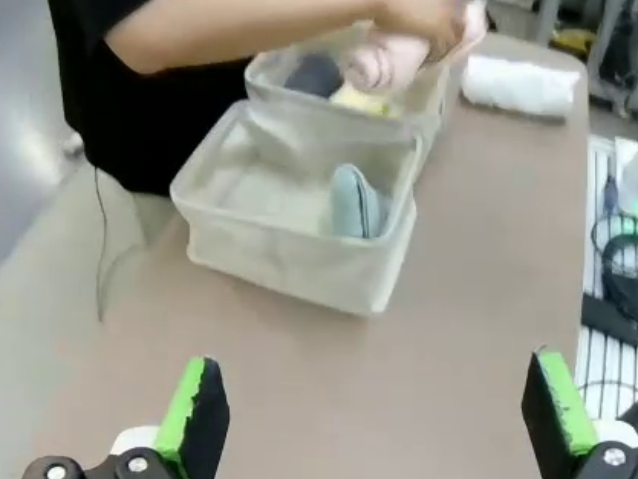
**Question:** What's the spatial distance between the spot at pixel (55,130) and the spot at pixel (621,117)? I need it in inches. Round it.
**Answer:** roughly 107 in

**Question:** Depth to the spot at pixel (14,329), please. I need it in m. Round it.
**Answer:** roughly 1.64 m

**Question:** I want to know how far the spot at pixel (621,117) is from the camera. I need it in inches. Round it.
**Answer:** roughly 96 in

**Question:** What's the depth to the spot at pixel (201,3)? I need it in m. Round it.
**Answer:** roughly 0.52 m

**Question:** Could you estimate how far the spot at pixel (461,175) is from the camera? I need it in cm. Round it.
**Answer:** roughly 86 cm

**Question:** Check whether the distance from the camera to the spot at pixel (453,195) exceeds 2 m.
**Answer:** no

